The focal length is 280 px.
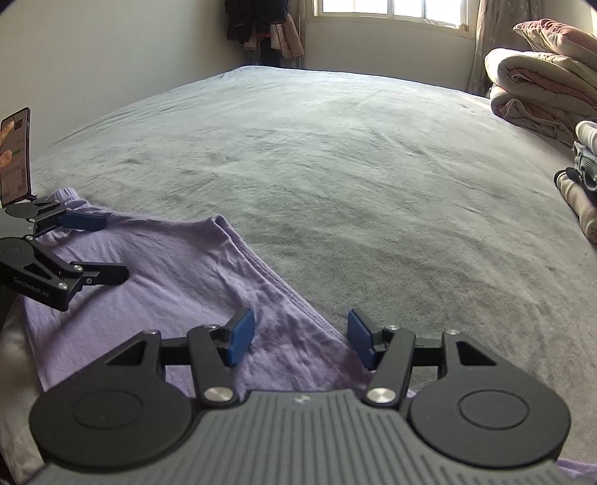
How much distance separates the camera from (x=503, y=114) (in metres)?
0.671

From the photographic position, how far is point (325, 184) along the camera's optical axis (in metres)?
0.295

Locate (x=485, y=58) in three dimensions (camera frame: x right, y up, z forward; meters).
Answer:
(0.925, 0.944, 0.898)

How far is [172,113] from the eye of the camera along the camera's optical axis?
67.2 centimetres

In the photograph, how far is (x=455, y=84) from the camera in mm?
1787

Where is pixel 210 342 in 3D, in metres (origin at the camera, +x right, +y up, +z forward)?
(-0.030, -0.031, 0.085)

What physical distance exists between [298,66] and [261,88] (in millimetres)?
1789

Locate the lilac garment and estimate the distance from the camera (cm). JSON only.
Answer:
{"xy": [168, 269], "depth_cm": 19.8}

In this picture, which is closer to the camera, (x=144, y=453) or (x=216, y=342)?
(x=144, y=453)

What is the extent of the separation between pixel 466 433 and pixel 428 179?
1.059 feet

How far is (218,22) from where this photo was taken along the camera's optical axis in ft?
5.844

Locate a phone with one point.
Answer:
(15, 157)

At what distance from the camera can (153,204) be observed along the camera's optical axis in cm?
28.1

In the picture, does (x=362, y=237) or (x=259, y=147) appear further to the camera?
(x=259, y=147)

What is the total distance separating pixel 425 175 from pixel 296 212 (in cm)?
18.1

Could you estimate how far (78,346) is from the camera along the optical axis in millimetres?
139

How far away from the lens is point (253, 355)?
0.146 m

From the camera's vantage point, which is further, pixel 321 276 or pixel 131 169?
pixel 131 169

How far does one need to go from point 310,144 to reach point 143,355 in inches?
14.65
